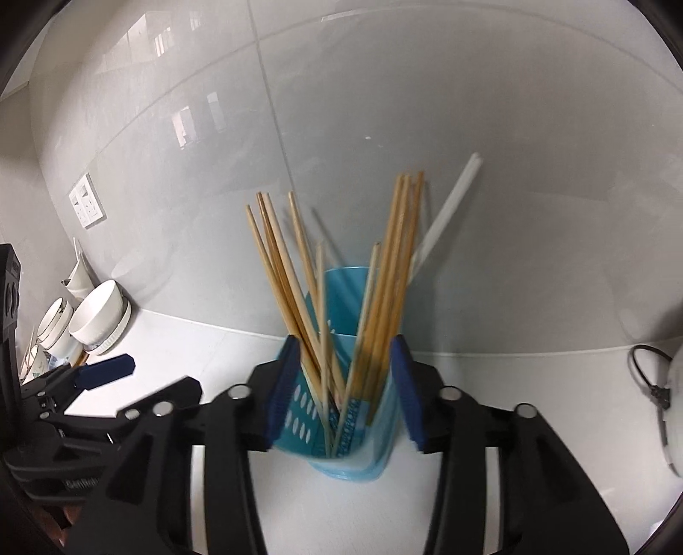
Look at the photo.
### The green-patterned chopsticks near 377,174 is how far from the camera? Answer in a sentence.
I don't see the green-patterned chopsticks anywhere in the frame.

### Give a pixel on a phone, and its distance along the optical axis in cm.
I don't see a phone.

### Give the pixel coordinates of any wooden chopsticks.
322,306

